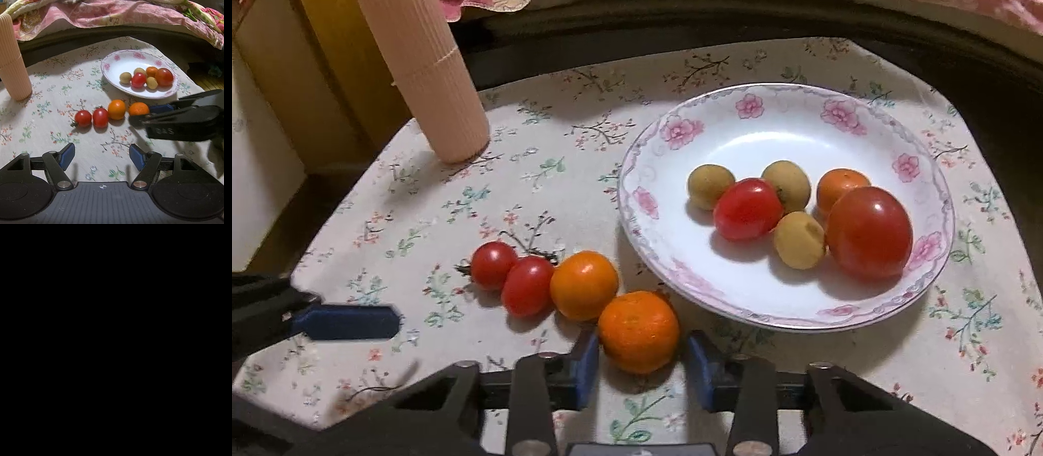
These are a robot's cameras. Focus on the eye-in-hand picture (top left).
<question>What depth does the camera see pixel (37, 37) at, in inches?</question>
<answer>10.7</answer>
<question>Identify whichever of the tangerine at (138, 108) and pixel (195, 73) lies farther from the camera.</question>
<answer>pixel (195, 73)</answer>
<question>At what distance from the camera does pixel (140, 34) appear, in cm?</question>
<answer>39.7</answer>
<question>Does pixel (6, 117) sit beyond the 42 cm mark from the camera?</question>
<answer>nope</answer>
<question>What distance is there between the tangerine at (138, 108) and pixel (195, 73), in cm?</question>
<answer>105.0</answer>
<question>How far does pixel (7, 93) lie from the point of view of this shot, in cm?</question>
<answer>24.5</answer>
